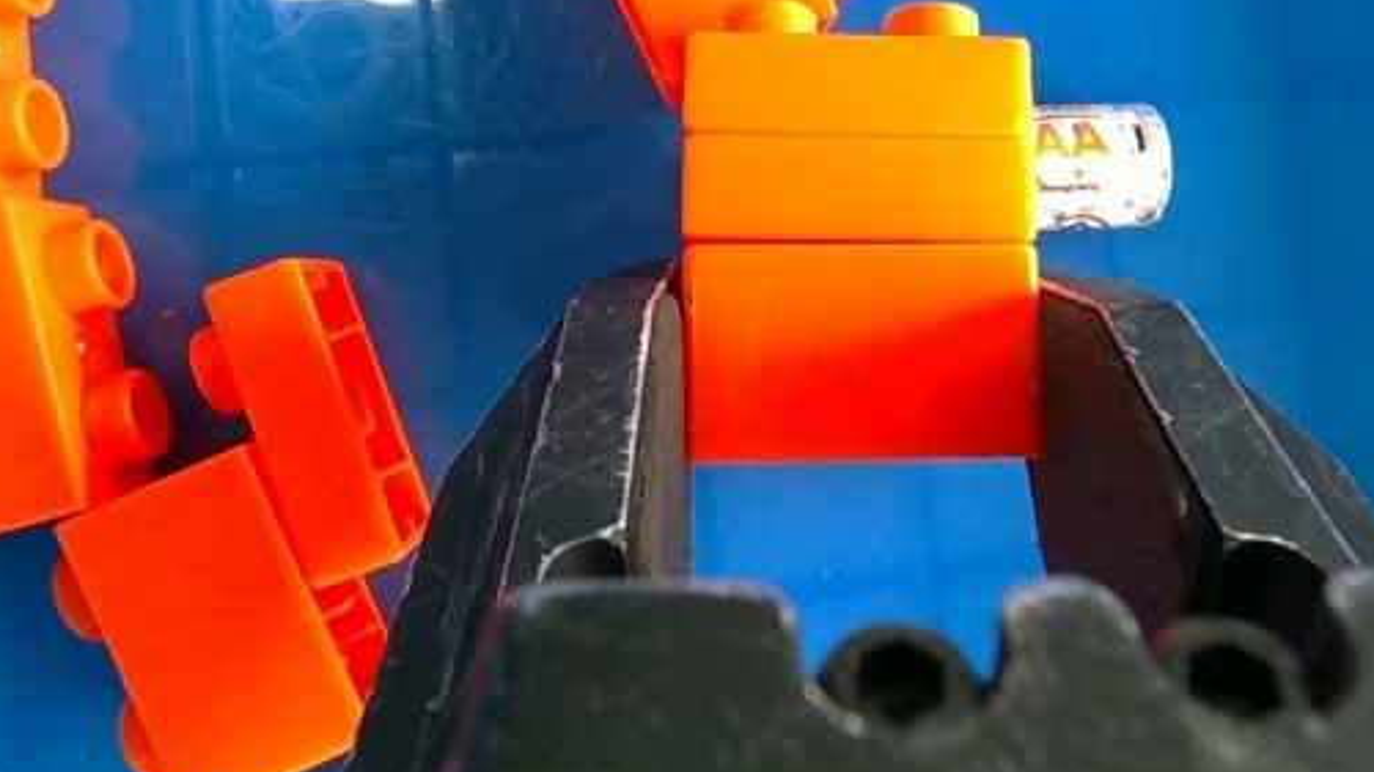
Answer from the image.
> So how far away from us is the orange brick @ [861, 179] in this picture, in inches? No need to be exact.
4 in or so.
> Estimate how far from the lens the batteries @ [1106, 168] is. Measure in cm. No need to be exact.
The depth is 11 cm.
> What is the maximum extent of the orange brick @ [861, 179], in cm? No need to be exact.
It's 3 cm long.
